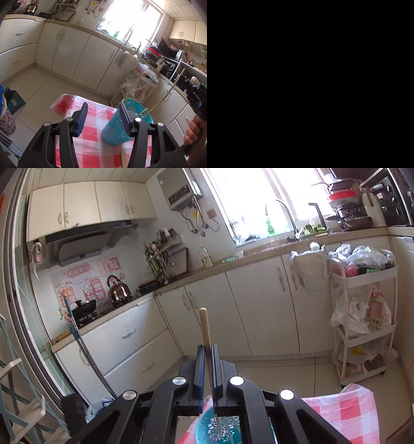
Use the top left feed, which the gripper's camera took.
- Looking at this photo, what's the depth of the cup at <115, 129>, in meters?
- Roughly 0.206 meters.
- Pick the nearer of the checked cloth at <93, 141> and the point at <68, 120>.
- I'd say the point at <68, 120>.
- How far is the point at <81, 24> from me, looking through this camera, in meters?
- Estimated at 1.098 meters.
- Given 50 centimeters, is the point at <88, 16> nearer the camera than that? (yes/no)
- no
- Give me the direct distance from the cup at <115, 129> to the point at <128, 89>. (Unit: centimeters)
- About 70.4 centimeters, straight-line.
